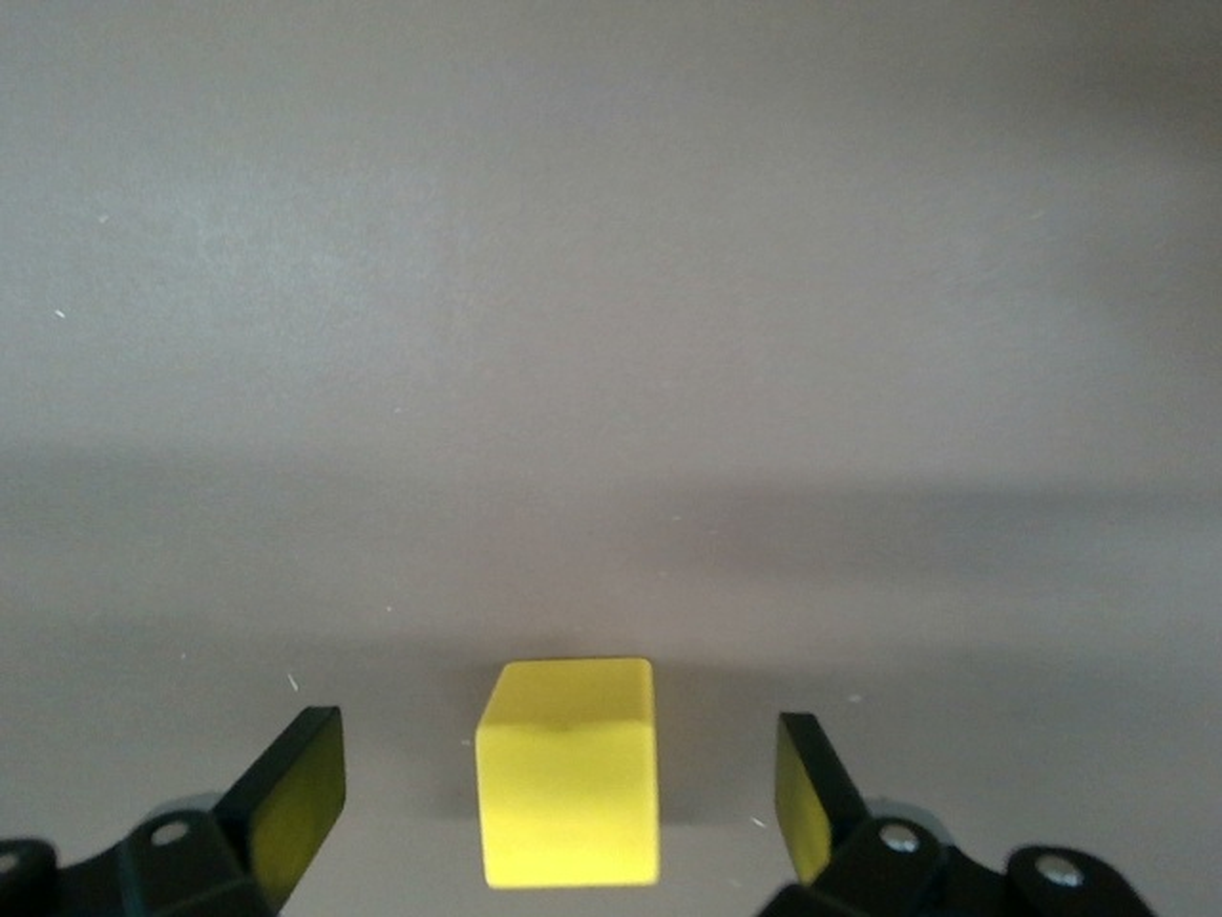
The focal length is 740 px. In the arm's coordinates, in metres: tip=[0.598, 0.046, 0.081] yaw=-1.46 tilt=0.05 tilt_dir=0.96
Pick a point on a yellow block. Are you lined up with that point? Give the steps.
Yellow block: at (566, 740)
Spot straight below the gripper: (590, 617)
Error right in the image ≈ -0.003 m
Error up in the image ≈ -0.020 m
Image right, in the arm's axes = (cos(yaw), sin(yaw)) = (cos(-1.46), sin(-1.46)) = (0.111, -0.994)
Image up, in the arm's axes = (-sin(yaw), cos(yaw)) = (0.994, 0.111)
Move = error right * image right + error up * image up = -0.003 * (0.111, -0.994) + (-0.020) * (0.994, 0.111) = (-0.020, 0.001) m
Goal = tip + move = (0.598, 0.046) + (-0.020, 0.001) = (0.578, 0.047) m
Distance to move = sqrt((-0.020)^2 + 0.001^2) = 0.02002 m
Lined up (within 0.02 m)? 0.02002 >= 0.02, so no
